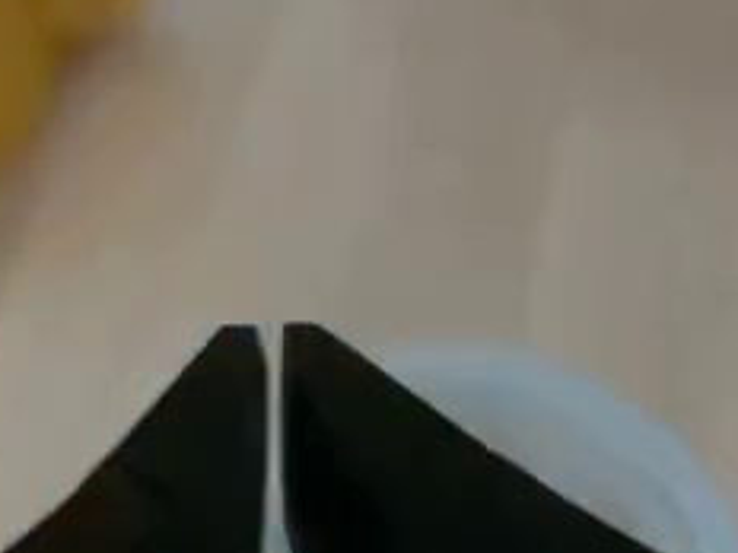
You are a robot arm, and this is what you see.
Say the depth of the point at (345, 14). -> ~318 millimeters
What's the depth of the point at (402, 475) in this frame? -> ~74 millimeters
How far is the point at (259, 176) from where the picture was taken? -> ~297 millimeters
